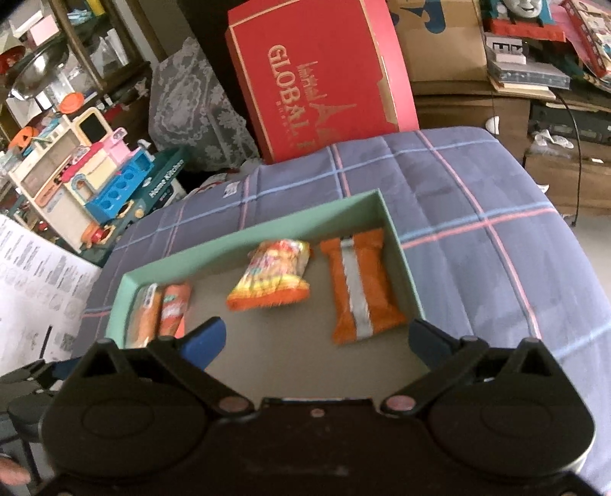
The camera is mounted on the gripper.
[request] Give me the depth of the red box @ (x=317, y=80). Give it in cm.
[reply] Approx. 47.0 cm.
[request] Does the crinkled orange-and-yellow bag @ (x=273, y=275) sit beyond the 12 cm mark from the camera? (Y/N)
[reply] Y.
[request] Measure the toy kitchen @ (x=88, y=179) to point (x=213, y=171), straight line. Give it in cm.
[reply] Approx. 49.7 cm.
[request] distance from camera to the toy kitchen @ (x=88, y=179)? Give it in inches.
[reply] Approx. 26.8 in.
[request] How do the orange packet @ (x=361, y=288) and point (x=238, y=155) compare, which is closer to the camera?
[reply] The orange packet @ (x=361, y=288).
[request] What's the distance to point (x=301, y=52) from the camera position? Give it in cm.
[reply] Approx. 44.1 cm.
